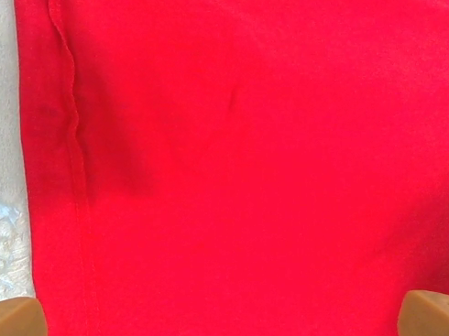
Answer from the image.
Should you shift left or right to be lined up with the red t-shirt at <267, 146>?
Right.
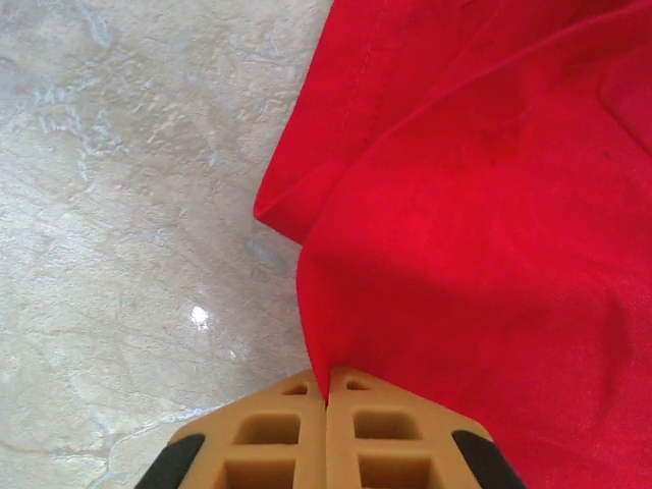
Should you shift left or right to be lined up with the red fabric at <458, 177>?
Right.
